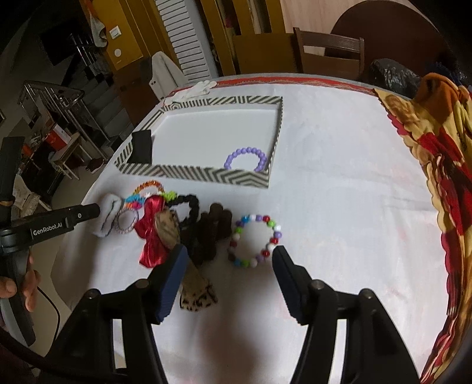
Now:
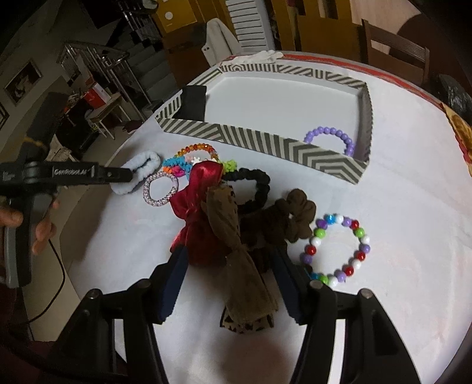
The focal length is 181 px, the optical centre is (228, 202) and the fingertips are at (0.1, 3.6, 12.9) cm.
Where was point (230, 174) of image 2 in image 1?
[172, 201]
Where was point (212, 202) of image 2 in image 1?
[159, 223]
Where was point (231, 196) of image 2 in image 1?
[172, 217]
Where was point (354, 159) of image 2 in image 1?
[255, 171]
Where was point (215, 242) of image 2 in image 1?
[164, 249]
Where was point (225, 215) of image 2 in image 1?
[168, 230]
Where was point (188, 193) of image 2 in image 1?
[145, 219]
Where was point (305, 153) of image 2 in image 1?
[221, 175]
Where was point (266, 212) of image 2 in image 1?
[198, 223]
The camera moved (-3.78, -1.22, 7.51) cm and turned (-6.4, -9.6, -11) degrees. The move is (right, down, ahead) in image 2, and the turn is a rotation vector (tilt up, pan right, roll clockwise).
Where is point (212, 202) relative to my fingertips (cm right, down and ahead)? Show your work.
Same point in image 1: (159, 223)
Lens distortion: too large to triangulate
Depth by eye ≈ 15.6 cm
Right of the camera = (x − centre x) × depth / focal length = (212 − 228) × 15.6 / 181 = -1.4 cm
Down from the camera = (y − centre y) × depth / focal length = (202 − 202) × 15.6 / 181 = 0.0 cm
Offset = (right, down, depth) − fingertips = (-1.4, 0.0, 15.6) − (0.1, 3.6, 12.9) = (-1.5, -3.6, 2.7) cm
Between the fingers? no
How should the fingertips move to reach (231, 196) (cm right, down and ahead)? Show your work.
Same point in image 1: (172, 217)
Lens distortion: too large to triangulate
Depth by eye ≈ 16.4 cm
Right of the camera = (x − centre x) × depth / focal length = (231 − 228) × 16.4 / 181 = 0.3 cm
Down from the camera = (y − centre y) × depth / focal length = (196 − 202) × 16.4 / 181 = -0.5 cm
Offset = (right, down, depth) − fingertips = (0.3, -0.5, 16.4) − (0.1, 3.6, 12.9) = (0.2, -4.1, 3.5) cm
Between the fingers? no
